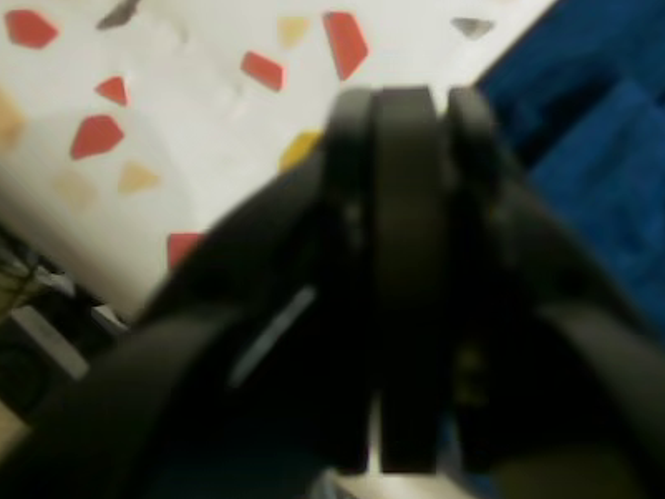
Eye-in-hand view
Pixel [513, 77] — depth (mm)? About 196 mm.
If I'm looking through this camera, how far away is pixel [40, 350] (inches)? Close to 36.5 in.
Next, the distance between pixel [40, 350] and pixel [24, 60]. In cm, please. Close to 80.0 cm.
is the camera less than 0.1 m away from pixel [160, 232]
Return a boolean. false
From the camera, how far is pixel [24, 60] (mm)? It's roughly 172 mm from the lens.
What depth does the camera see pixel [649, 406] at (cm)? Maybe 6.9 cm.
